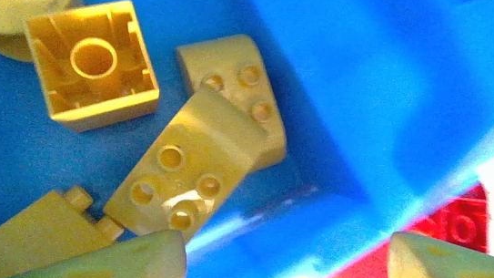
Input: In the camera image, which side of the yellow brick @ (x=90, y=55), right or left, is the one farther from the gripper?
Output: left
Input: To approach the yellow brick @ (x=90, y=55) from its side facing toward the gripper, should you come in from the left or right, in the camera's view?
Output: right
